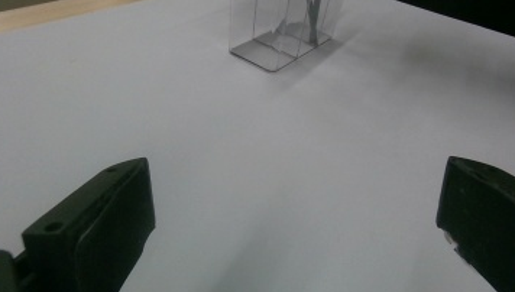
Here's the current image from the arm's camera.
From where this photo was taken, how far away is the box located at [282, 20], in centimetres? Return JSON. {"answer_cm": 27.0}
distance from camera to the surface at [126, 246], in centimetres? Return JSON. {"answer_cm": 7.6}
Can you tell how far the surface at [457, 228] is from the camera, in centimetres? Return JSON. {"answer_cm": 8.4}
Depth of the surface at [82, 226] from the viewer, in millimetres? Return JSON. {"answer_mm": 63}
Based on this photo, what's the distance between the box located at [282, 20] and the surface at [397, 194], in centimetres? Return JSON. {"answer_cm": 16.9}
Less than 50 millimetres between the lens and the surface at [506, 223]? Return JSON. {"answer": false}
